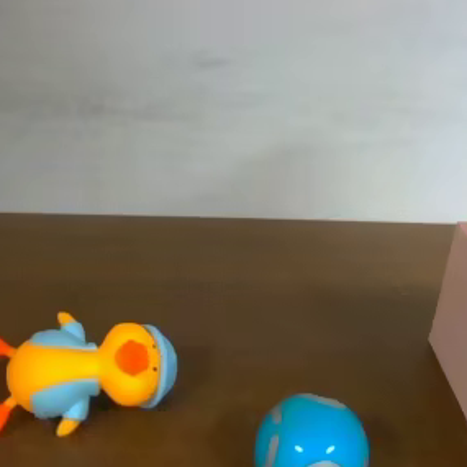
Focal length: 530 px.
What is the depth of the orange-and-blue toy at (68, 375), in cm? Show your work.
Physical size ~ 10.0 cm
Edges: (7, 375), (176, 375)
Apparent size = 176 - 7 = 169 px
Depth = focal length * physical size / apparent size = 530 * 10.0 / 169 = 31.4 cm
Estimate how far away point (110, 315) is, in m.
0.442
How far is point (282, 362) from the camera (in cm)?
39.5
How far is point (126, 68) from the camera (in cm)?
54.2
